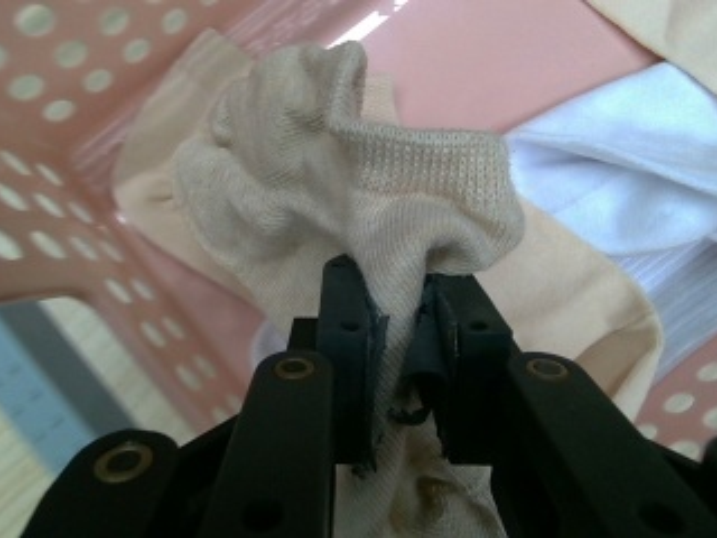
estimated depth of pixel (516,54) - 17.9 centimeters.
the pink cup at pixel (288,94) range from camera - Pink cup not found.
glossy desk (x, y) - Not in this picture.
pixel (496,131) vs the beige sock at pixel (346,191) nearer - The beige sock at pixel (346,191).
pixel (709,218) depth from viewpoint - 15.0 centimeters.
